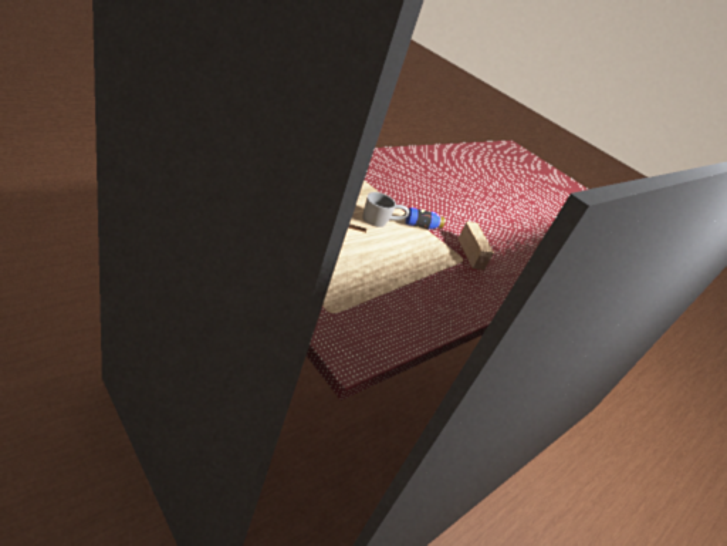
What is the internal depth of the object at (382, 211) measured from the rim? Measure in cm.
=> About 4.8 cm.
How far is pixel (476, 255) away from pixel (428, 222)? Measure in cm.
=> About 14.5 cm.
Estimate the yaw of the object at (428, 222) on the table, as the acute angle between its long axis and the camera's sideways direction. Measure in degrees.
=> About 6°.
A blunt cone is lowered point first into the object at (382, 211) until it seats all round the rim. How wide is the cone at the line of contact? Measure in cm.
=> About 6.5 cm.
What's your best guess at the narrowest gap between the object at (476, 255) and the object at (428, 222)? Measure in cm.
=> About 4.7 cm.
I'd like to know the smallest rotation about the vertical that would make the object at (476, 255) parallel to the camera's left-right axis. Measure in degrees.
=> About 82°.
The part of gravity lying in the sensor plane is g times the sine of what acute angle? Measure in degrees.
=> About 55°.
